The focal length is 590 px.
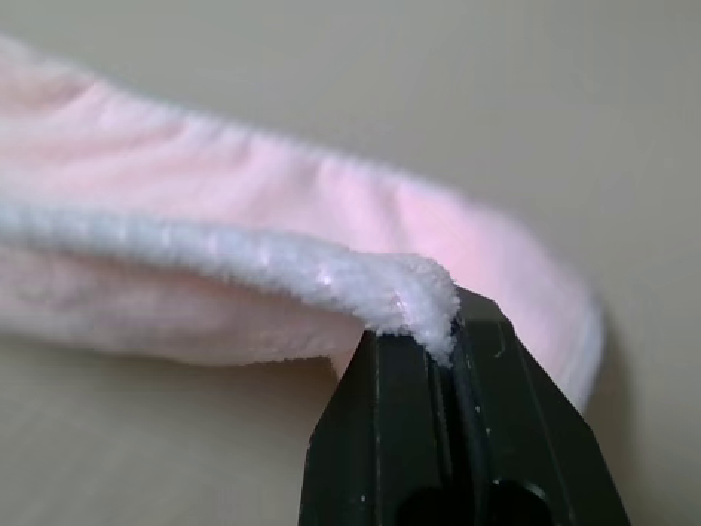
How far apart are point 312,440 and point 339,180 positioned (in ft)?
0.619

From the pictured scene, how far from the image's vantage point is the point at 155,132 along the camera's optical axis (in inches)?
10.43

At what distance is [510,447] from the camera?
2.40 inches

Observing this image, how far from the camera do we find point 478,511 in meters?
0.060

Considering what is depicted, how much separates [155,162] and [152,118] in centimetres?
3.4

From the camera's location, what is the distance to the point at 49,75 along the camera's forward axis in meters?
0.291

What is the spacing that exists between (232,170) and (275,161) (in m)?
0.019

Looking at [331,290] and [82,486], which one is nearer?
[331,290]

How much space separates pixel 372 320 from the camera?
0.077m

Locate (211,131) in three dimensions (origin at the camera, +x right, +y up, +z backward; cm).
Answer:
(-6.2, 5.9, -26.6)

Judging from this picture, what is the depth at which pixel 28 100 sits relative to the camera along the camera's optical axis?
10.90 inches

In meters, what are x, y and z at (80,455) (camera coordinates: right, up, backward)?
(-0.090, -0.064, -0.197)

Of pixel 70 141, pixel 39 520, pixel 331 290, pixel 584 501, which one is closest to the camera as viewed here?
pixel 584 501

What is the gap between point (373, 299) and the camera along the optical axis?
3.06 inches

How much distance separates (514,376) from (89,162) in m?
0.229

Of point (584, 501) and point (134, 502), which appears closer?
point (584, 501)

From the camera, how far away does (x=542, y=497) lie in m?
0.058

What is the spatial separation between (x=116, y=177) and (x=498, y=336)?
0.684ft

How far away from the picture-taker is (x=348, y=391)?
6.9cm

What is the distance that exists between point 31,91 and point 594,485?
0.301 meters

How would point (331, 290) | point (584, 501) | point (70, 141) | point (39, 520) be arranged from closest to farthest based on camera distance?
point (584, 501) < point (331, 290) < point (39, 520) < point (70, 141)

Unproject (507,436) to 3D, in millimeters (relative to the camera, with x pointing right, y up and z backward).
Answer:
(17, -19, -62)

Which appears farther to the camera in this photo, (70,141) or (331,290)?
(70,141)
